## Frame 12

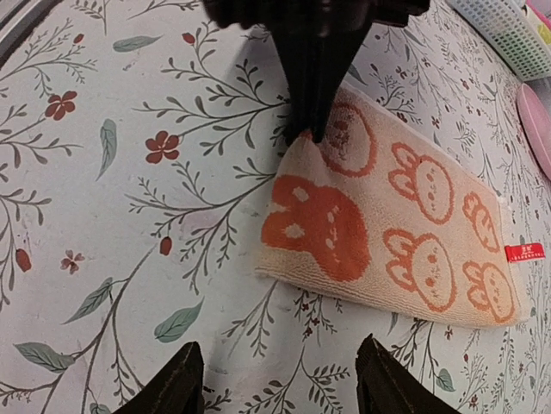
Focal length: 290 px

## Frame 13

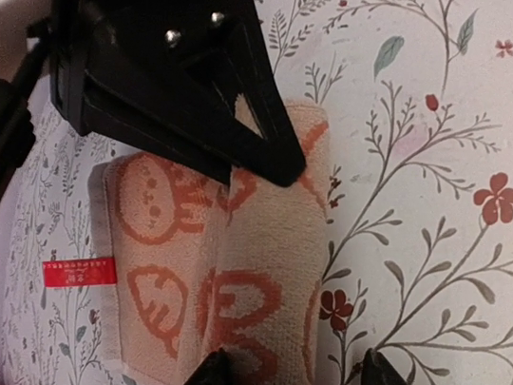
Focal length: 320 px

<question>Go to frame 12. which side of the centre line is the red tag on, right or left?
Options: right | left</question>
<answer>right</answer>
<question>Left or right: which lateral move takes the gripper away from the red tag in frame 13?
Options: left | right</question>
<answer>right</answer>
